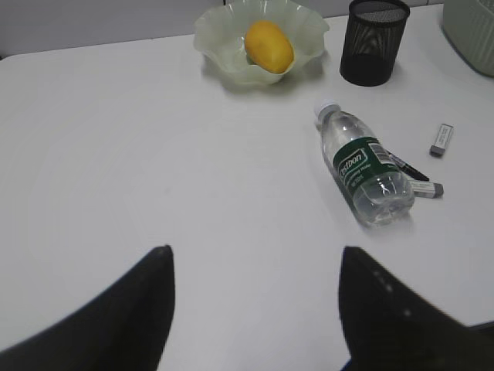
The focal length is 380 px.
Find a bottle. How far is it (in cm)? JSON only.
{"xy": [380, 189], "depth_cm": 38.1}
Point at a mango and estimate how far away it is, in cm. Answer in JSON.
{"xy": [268, 46], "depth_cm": 56.1}
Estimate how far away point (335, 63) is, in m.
0.613
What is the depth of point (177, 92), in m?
0.573
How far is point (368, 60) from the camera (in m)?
0.542
